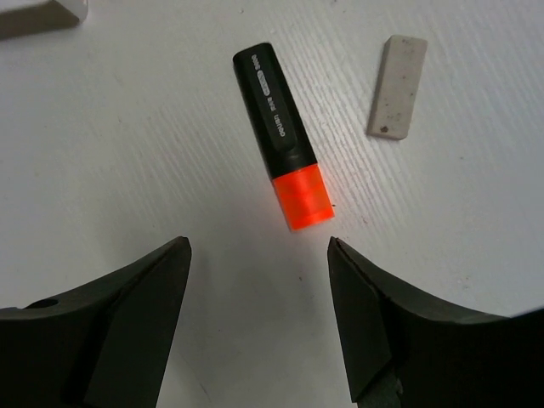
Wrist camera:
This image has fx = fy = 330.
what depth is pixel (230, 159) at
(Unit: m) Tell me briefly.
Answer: The depth of pixel (230, 159) is 0.199 m.
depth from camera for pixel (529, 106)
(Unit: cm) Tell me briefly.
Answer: In this image, the depth of pixel (529, 106) is roughly 19.0 cm.
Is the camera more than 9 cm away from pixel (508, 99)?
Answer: Yes
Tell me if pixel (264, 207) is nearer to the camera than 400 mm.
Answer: Yes
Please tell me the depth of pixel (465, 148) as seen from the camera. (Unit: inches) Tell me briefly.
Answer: The distance between the lens and pixel (465, 148) is 7.6 in.
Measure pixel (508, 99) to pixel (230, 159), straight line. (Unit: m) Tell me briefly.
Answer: The distance separating pixel (508, 99) and pixel (230, 159) is roughly 0.165 m.
